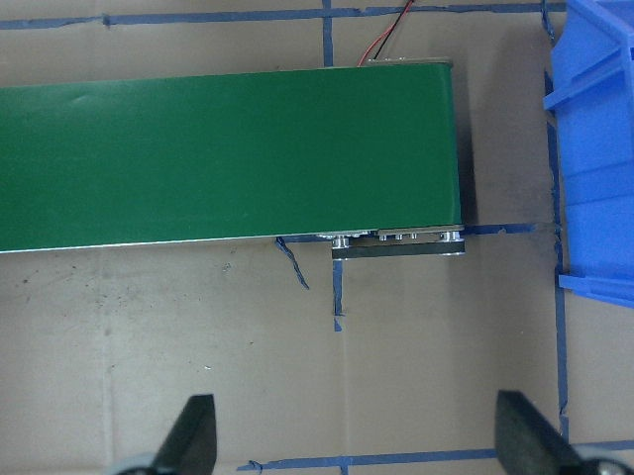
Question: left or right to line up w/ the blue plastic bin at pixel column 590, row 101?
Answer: Right

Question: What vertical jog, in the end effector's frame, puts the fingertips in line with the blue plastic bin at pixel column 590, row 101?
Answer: 15.3cm up

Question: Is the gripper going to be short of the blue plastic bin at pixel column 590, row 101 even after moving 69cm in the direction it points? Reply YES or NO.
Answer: NO

